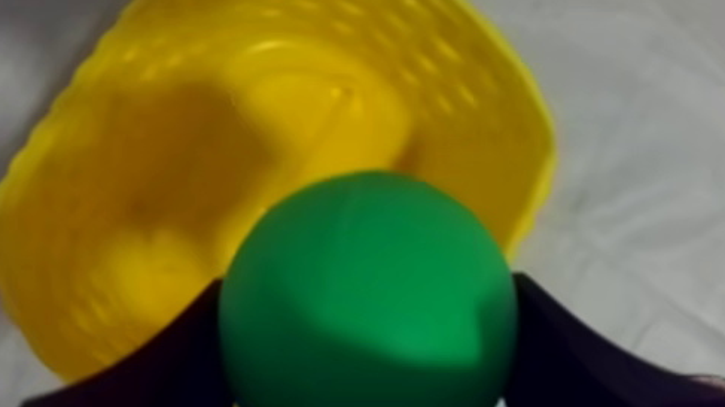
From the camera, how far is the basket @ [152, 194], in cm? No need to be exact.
It's roughly 31 cm from the lens.
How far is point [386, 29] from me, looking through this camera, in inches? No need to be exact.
I'd estimate 12 in.
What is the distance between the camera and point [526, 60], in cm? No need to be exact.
Looks like 38 cm.
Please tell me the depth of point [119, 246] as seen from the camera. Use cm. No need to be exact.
It's 29 cm away.
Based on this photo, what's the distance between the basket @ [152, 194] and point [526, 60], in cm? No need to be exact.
Straight line: 26 cm.
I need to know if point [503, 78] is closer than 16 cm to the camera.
No.
